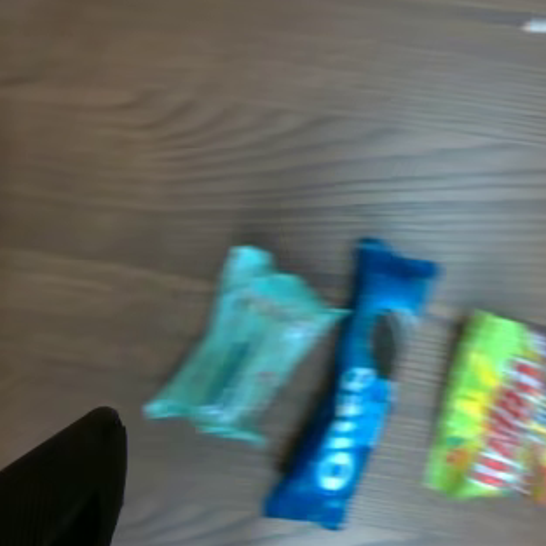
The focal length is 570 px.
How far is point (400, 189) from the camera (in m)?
0.397
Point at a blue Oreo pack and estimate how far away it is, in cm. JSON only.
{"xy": [309, 499], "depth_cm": 36.7}
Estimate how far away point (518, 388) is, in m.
0.353
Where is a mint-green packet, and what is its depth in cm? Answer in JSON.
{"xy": [271, 318], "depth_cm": 36.5}
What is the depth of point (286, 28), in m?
0.396
